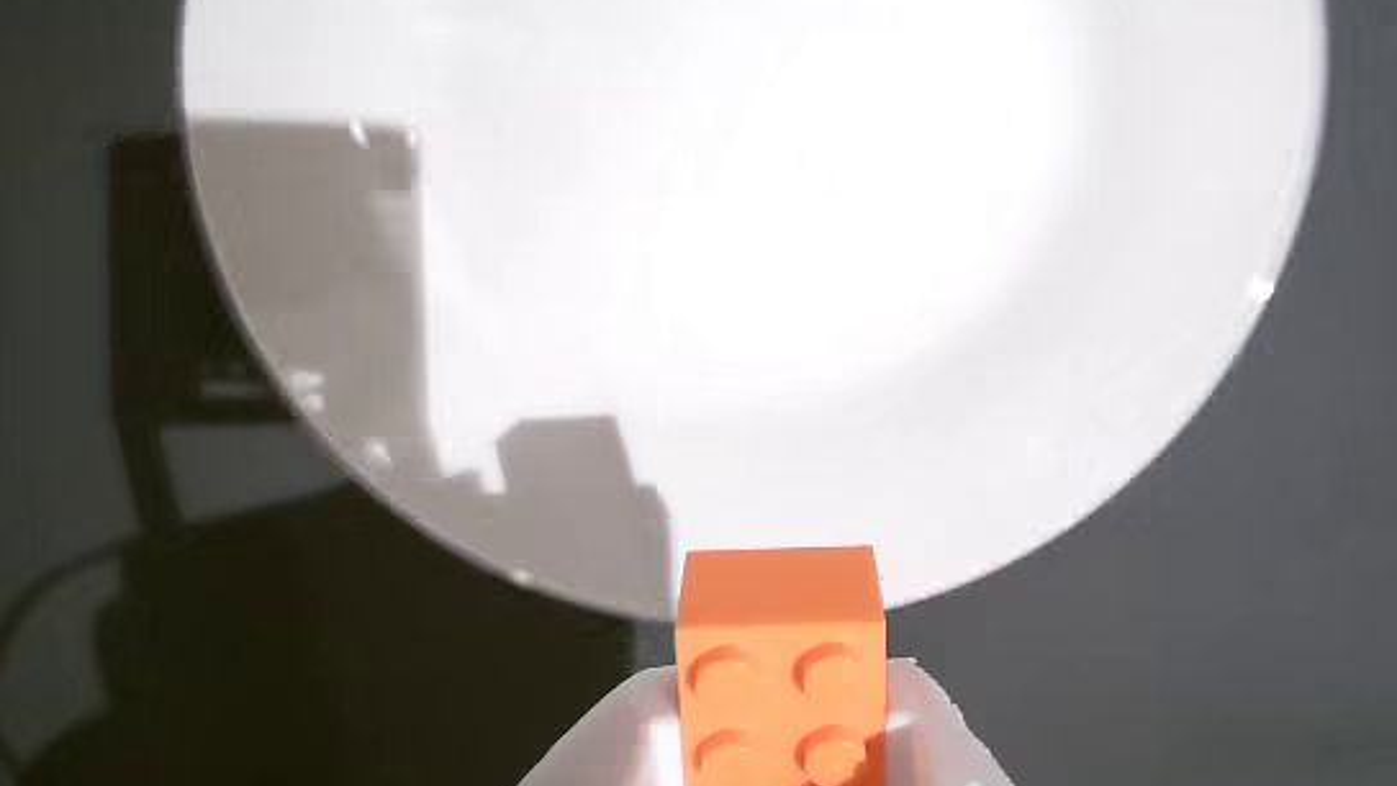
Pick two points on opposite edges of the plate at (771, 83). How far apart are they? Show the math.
Physical size ≈ 17.4 cm
Edges: (191, 159), (1316, 159)
Apparent size = 1316 − 191 = 1125 px
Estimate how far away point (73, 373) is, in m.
0.163
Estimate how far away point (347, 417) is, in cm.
13.6
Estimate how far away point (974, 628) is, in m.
0.154
